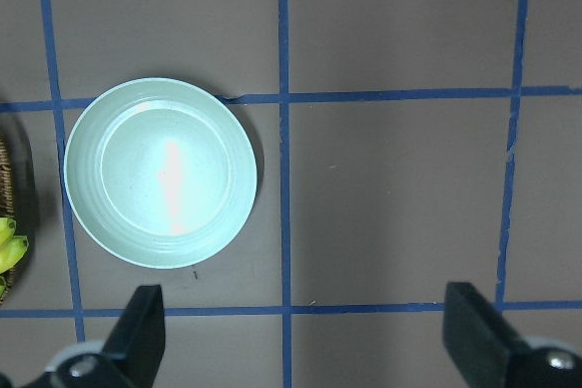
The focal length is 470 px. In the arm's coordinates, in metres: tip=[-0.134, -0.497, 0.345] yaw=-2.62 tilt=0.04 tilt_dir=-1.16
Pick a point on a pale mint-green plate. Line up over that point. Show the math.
Pale mint-green plate: pixel (159, 170)
Going straight down, the gripper lands at: (286, 161)
Error right in the image ≈ -0.133 m
Error up in the image ≈ -0.007 m
Image right, in the arm's axes = (cos(yaw), sin(yaw)) = (cos(-2.62), sin(-2.62)) = (-0.867, -0.498)
Image up, in the arm's axes = (-sin(yaw), cos(yaw)) = (0.498, -0.867)
Move = error right × image right + error up × image up = -0.133 × (-0.867, -0.498) + (-0.007) × (0.498, -0.867) = (0.112, 0.072) m
Target = tip + move = (-0.134, -0.497) + (0.112, 0.072) = (-0.022, -0.425) m
Distance to move = √(0.112² + 0.072²) = 0.133 m
Lined up to begin with (within 0.02 m)? 0.133 ≥ 0.02, so no
